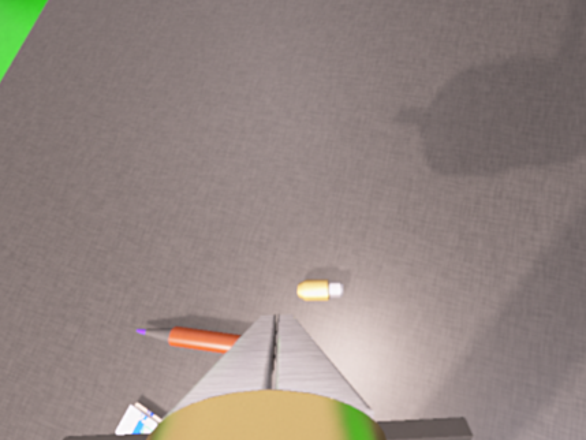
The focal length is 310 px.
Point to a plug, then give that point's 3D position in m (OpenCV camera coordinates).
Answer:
(320, 290), at (0.027, 0.067, 0.293)

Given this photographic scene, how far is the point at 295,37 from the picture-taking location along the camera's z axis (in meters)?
0.417

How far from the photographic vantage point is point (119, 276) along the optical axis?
0.362 metres

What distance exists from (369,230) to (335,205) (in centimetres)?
4.5

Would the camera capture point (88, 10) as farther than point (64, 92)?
Yes

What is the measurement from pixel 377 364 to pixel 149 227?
0.289 meters

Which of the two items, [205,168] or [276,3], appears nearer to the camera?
[205,168]

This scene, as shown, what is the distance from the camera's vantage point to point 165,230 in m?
0.368

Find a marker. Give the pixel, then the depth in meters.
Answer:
(194,338), 0.305 meters

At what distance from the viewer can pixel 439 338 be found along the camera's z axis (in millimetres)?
279

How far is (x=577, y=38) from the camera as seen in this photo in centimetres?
33.9

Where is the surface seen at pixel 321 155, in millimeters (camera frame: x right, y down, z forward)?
(34, -74, 358)

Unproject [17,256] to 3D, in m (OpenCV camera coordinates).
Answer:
(-0.332, 0.044, 0.398)

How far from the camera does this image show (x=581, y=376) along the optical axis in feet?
0.814

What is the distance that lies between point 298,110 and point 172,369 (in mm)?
318

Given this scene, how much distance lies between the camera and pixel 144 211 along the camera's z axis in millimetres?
382

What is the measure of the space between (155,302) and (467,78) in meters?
0.430

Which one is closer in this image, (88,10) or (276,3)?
(276,3)

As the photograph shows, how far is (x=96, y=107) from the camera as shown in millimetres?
447
